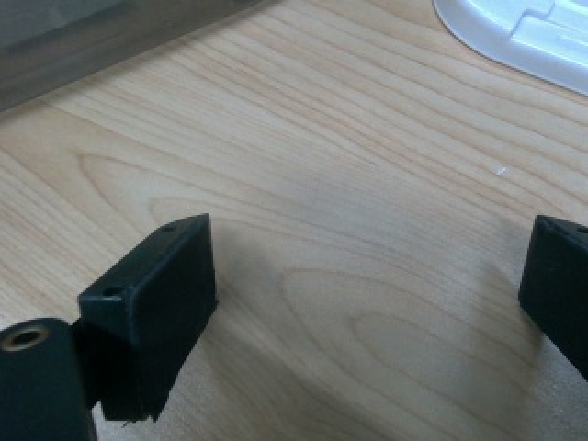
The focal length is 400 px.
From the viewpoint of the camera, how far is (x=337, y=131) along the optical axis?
126 millimetres

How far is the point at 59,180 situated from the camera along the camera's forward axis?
126 mm

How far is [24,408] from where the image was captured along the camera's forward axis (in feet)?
0.15

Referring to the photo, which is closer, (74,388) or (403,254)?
(74,388)

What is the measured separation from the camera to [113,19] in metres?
0.16

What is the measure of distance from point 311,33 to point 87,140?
8.6cm

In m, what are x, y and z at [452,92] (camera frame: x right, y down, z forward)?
(0.054, -0.043, 0.130)

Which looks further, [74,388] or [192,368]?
[192,368]

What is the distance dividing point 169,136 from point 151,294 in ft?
0.26

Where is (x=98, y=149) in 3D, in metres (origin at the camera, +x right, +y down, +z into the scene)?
(-0.061, -0.022, 0.130)

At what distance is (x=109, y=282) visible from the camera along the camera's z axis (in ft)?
0.21

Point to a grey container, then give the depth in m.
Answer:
(50,46), 0.155 m

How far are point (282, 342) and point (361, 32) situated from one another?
4.56 inches

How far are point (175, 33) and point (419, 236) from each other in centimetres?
11.8

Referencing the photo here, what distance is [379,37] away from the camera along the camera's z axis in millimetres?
146

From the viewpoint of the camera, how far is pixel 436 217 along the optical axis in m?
0.11

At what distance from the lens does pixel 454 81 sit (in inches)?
5.23

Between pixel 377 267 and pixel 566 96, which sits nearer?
pixel 377 267
